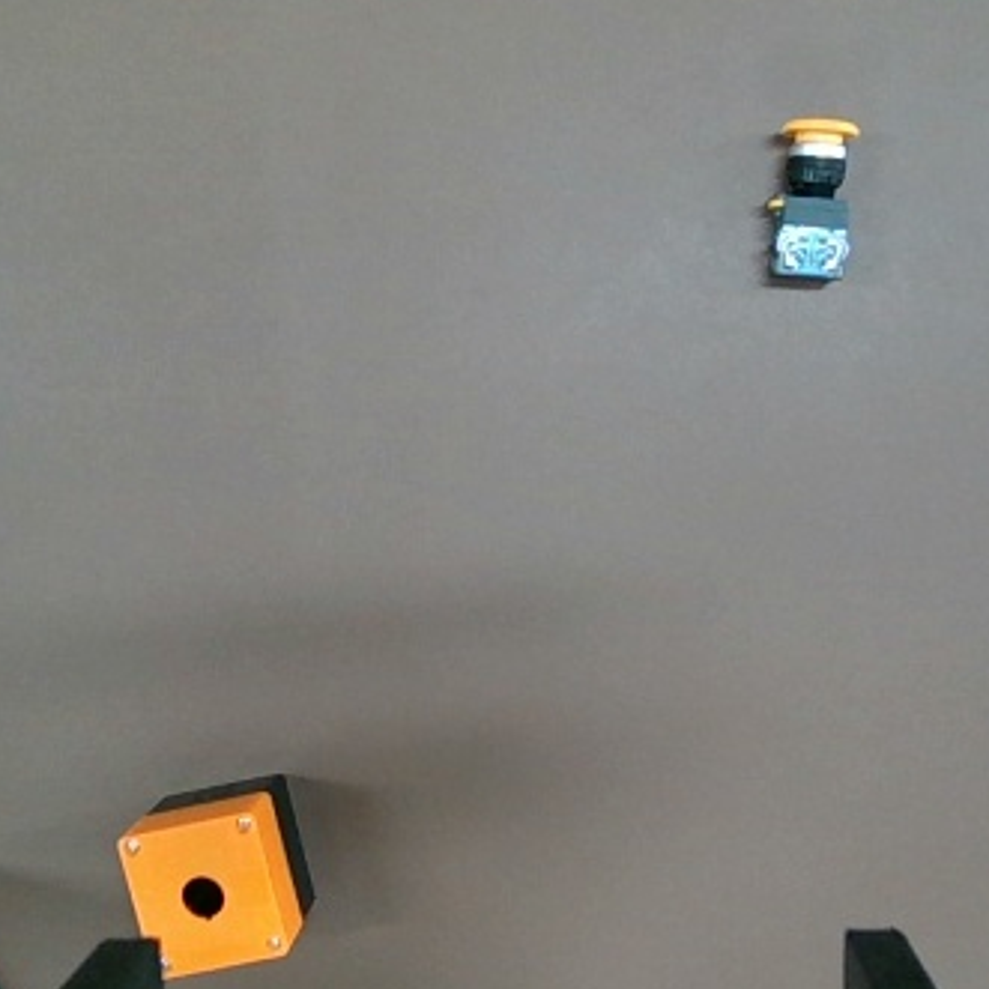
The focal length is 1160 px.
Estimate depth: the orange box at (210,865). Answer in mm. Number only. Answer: 578
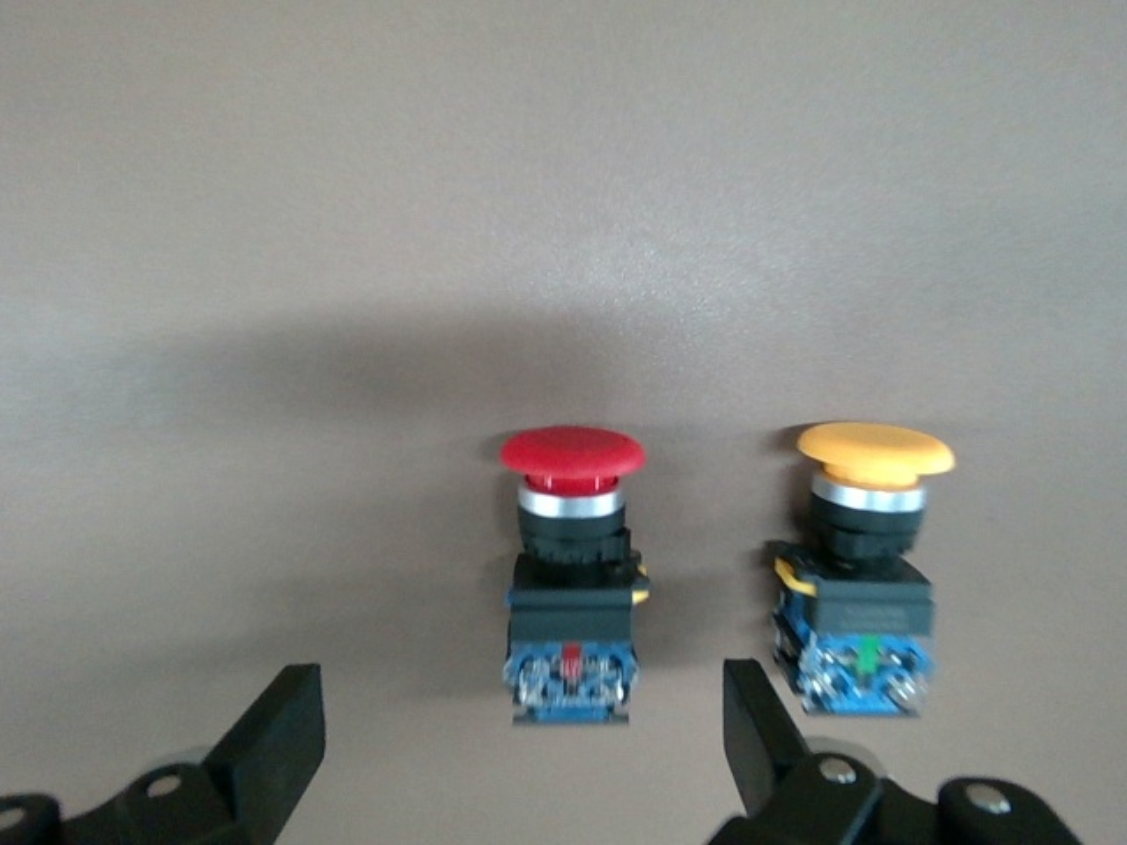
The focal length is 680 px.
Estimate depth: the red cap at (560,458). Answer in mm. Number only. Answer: 177
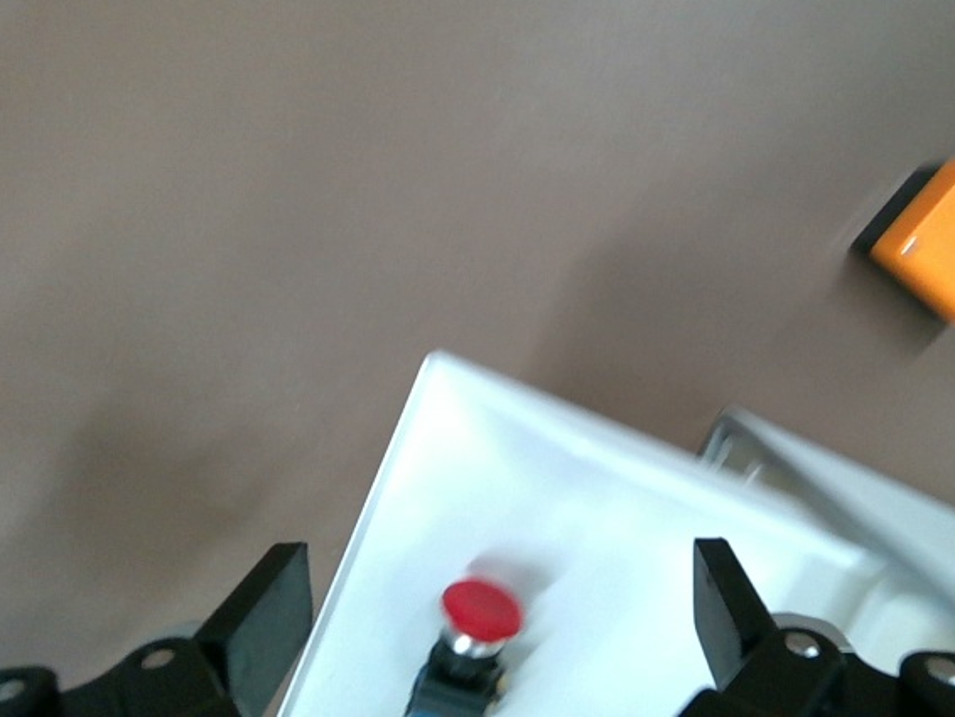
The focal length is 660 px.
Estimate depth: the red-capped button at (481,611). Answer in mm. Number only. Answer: 288
